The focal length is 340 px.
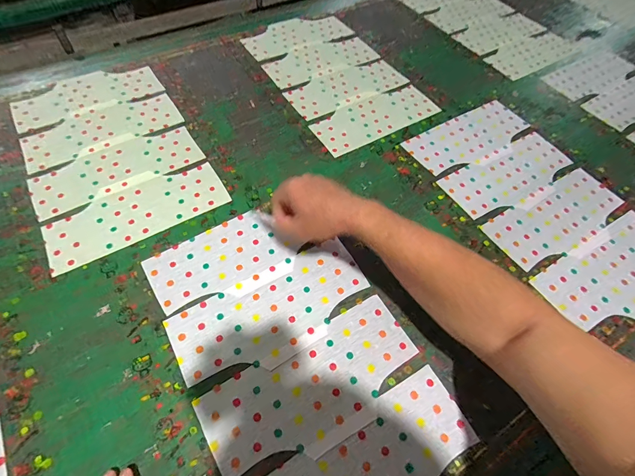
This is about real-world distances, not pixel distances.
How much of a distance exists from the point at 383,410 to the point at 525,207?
453 millimetres

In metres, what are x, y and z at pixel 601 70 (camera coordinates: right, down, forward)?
(0.757, -0.447, 0.904)

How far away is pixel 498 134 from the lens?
73.5 centimetres

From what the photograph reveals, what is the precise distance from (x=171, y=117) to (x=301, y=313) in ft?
1.664

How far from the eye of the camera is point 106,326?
46.9 cm

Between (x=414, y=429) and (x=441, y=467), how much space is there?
48mm

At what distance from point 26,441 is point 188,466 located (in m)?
0.194

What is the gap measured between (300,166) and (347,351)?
351mm

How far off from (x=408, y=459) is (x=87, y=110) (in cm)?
85.3

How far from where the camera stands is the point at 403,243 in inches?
15.89

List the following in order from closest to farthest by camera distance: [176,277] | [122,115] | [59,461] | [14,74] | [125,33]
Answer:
[59,461], [176,277], [122,115], [14,74], [125,33]

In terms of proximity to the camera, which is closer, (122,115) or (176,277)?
(176,277)

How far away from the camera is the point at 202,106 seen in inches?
29.02

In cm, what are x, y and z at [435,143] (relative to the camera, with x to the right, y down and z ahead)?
(24.8, -19.7, 70.9)

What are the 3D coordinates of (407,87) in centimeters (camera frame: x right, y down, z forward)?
(21.7, -36.2, 81.3)

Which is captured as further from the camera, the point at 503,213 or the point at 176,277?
the point at 503,213

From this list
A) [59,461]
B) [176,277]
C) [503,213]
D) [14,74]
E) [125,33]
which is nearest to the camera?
[59,461]

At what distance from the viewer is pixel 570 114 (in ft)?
2.595

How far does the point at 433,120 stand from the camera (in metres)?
0.749

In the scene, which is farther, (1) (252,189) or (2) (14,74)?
(2) (14,74)

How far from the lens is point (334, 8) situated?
1037 mm

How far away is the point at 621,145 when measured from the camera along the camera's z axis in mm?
749

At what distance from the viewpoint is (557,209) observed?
24.90 inches
